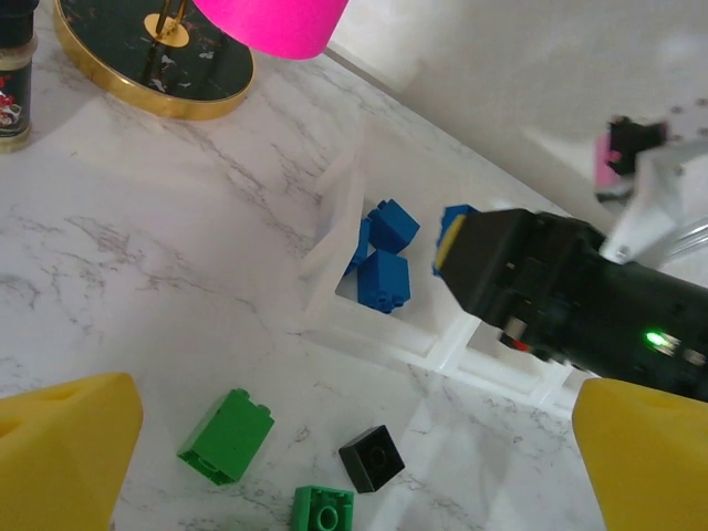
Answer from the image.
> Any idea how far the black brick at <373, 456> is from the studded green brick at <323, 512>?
approximately 1.9 inches
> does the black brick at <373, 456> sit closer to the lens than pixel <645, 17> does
yes
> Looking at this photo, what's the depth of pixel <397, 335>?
approximately 12.7 inches
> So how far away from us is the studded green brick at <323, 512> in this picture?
approximately 10.2 inches
